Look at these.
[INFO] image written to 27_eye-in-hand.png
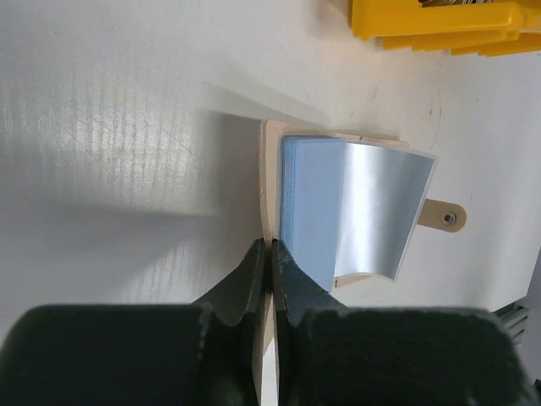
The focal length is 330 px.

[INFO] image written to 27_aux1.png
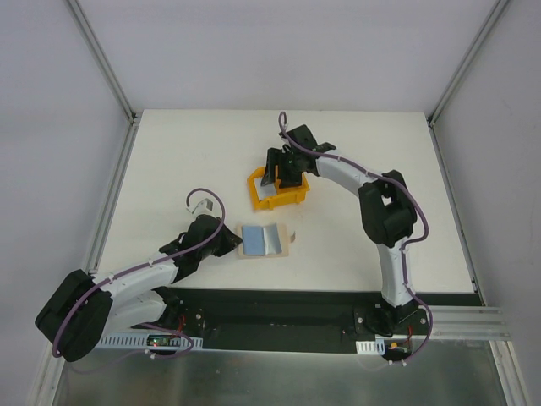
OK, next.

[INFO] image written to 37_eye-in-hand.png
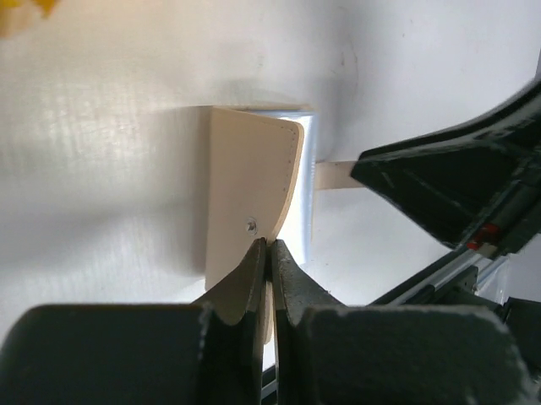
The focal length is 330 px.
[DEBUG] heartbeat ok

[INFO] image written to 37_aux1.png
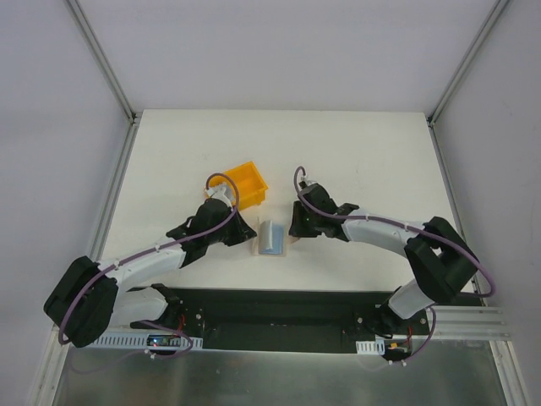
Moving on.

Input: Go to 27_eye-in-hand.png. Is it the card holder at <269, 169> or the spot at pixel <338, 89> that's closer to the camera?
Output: the card holder at <269, 169>
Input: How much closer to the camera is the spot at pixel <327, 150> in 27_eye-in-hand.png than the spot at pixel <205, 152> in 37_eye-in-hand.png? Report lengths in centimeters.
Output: 2.9 cm
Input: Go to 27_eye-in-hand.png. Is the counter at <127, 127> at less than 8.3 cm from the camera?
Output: no
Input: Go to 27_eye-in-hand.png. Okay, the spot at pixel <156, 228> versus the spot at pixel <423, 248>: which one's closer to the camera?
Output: the spot at pixel <156, 228>
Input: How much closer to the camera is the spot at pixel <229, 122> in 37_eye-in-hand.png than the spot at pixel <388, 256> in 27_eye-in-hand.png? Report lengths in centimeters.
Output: 4.6 cm
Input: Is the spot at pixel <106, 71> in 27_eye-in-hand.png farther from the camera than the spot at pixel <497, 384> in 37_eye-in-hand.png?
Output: yes
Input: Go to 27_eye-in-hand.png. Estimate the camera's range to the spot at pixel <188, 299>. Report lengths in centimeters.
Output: roughly 15.9 cm
